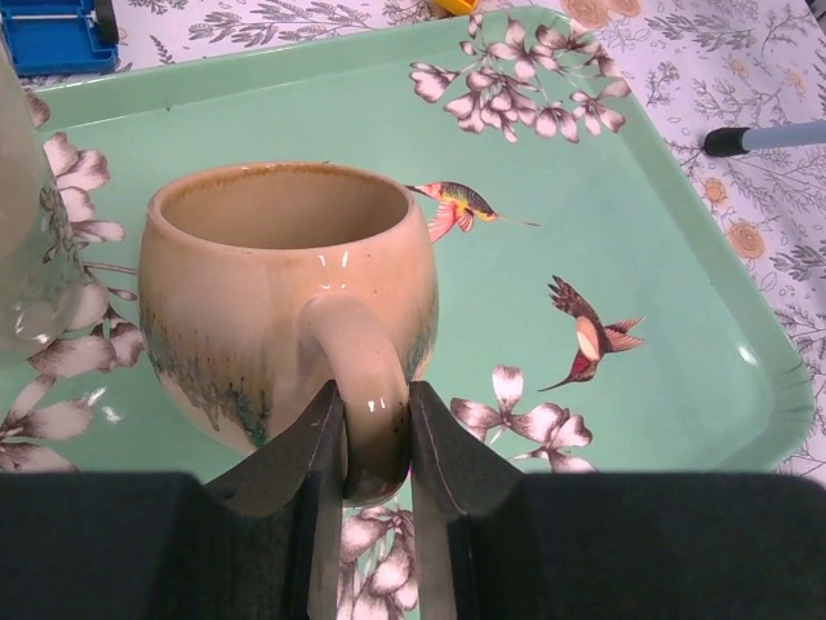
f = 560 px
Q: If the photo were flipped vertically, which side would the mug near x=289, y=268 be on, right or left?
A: left
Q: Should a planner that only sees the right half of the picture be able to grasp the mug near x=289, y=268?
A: no
